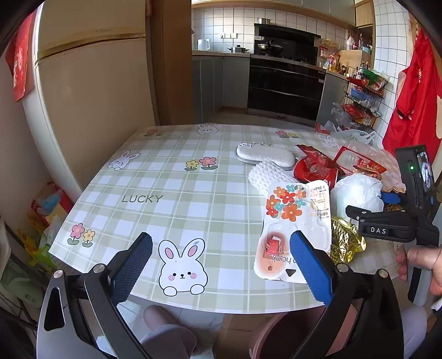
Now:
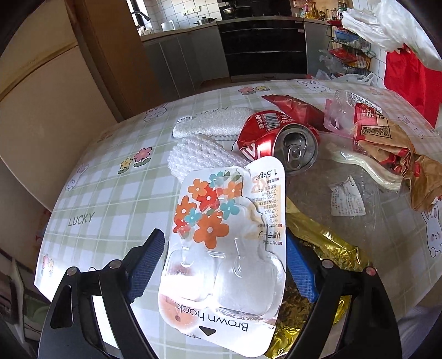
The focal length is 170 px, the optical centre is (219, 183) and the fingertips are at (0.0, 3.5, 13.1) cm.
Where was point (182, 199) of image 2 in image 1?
[270, 196]
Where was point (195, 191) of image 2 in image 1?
[278, 193]
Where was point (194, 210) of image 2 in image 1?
[279, 203]
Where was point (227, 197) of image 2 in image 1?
[298, 197]
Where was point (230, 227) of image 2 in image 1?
[302, 211]
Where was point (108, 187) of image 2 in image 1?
[177, 178]
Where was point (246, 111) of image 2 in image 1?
[288, 152]
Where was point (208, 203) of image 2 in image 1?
[287, 200]
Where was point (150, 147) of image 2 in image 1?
[214, 157]
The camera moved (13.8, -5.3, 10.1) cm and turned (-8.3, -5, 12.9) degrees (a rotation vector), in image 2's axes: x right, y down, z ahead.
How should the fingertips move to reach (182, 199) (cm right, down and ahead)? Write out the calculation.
Same point in image 1: (270, 196)
Lens distortion: small
With the camera's turn undone = (270, 196) rotated by (8.3, 5, -12.9) degrees = (286, 158)
Disparity in x = 286 − 182 = 104 px
Pixels from centre = 286 − 219 = 67 px
Depth = (focal length × move right − pixels from centre × move ahead) ÷ disparity = (170 × 13.8 − 67 × 10.1) ÷ 104 = (2346 − 676.7) ÷ 104 = 1669.3 ÷ 104 = 16.1 cm
Right of the camera = (x − centre x) × depth ÷ focal length = (182 − 219) × 16.1 ÷ 170 = -3.5 cm
Down from the camera = (y − centre y) × depth ÷ focal length = (199 − 183) × 16.1 ÷ 170 = 1.5 cm
Offset = (right, down, depth) − fingertips = (-3.5, 1.5, 16.1) − (0.0, 3.5, 13.1) = (-3.5, -2.0, 3.0) cm
Would closing now pinch that exact spot? no
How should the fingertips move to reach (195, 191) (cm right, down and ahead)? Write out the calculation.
Same point in image 1: (278, 193)
Lens distortion: small
With the camera's turn undone = (278, 193) rotated by (8.3, 5, -12.9) degrees = (294, 153)
Disparity in x = 294 − 195 = 99 px
Pixels from centre = 294 − 219 = 75 px
Depth = (focal length × move right − pixels from centre × move ahead) ÷ disparity = (170 × 13.8 − 75 × 10.1) ÷ 99 = (2346 − 757.5) ÷ 99 = 1588.5 ÷ 99 = 16.0 cm
Right of the camera = (x − centre x) × depth ÷ focal length = (195 − 219) × 16.0 ÷ 170 = -2.3 cm
Down from the camera = (y − centre y) × depth ÷ focal length = (191 − 183) × 16.0 ÷ 170 = 0.8 cm
Offset = (right, down, depth) − fingertips = (-2.3, 0.8, 16.0) − (0.0, 3.5, 13.1) = (-2.3, -2.7, 2.9) cm
Would closing now pinch that exact spot? no
